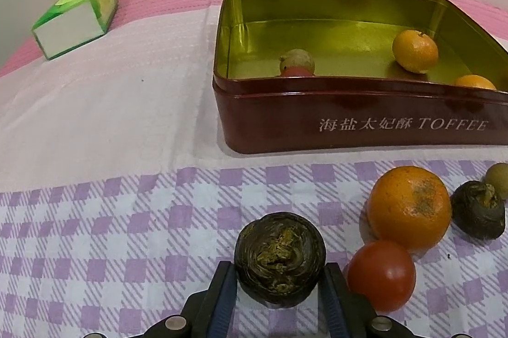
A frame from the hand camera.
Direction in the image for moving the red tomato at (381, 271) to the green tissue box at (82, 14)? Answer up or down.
Up.

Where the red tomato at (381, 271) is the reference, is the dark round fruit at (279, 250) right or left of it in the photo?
Left.

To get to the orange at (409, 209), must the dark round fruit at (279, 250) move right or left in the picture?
Right.

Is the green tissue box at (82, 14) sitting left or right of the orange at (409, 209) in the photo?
Left.

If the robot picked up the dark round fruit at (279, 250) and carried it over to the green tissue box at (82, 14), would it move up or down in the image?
Up.

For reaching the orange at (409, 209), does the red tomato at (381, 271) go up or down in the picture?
Up.

